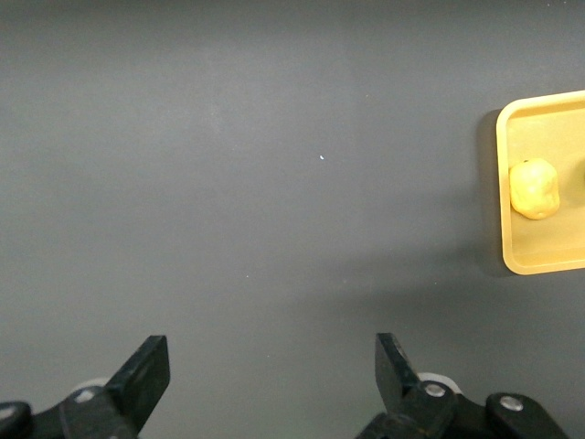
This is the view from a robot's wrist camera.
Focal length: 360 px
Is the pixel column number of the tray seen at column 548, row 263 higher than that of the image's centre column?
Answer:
yes
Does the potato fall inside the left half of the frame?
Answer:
no
